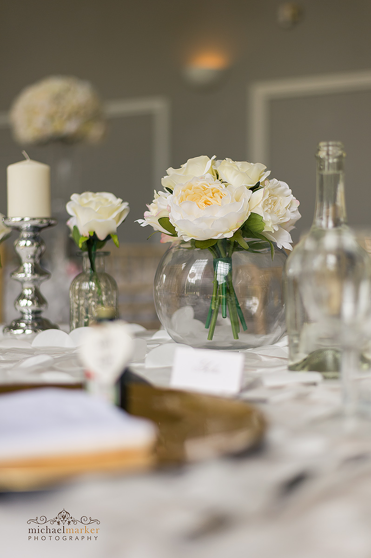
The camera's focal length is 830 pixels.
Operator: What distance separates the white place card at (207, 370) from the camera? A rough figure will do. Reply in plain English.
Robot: Looks like 98 centimetres.
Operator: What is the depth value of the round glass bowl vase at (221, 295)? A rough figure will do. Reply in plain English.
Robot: Around 118 centimetres.
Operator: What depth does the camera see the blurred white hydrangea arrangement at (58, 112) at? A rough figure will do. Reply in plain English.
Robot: The blurred white hydrangea arrangement at (58, 112) sits about 300 centimetres away.
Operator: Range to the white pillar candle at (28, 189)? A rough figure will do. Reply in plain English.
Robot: 141 centimetres.
